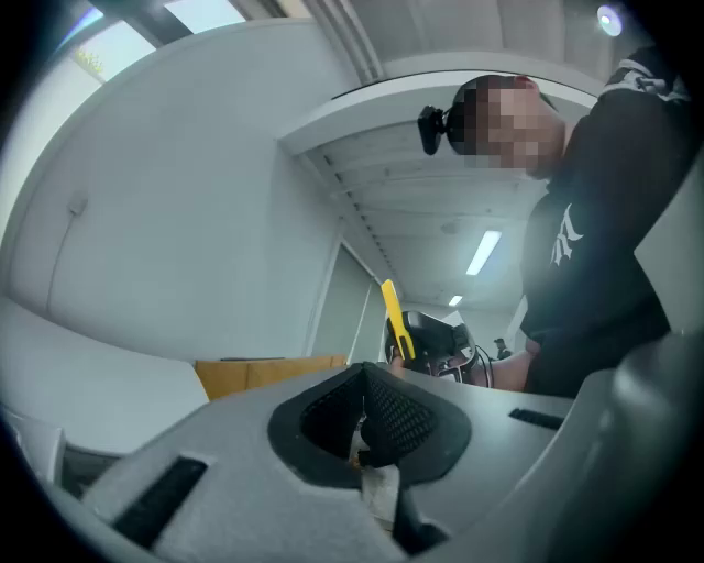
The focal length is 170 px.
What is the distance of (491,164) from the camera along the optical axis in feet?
3.42

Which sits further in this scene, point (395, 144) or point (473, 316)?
point (473, 316)

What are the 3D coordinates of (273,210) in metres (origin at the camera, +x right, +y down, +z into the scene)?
(-0.629, -0.560, 1.170)

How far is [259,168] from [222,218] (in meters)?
0.48

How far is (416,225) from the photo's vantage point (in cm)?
207.9

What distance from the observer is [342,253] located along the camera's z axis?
7.791 feet

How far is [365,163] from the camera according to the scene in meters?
1.44

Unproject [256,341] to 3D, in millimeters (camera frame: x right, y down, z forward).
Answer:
(-752, 466, 1145)

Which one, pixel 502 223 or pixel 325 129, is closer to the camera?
pixel 325 129

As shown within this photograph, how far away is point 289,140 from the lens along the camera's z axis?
1055mm

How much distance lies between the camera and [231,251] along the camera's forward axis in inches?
36.74

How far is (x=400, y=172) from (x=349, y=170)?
53.6cm

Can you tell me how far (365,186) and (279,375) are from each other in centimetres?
206.0

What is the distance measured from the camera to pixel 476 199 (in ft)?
4.70

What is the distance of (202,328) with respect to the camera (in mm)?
788

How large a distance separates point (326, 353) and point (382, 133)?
2632 millimetres

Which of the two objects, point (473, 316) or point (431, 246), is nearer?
point (431, 246)

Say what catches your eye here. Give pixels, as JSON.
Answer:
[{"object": "knife", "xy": [393, 319]}]
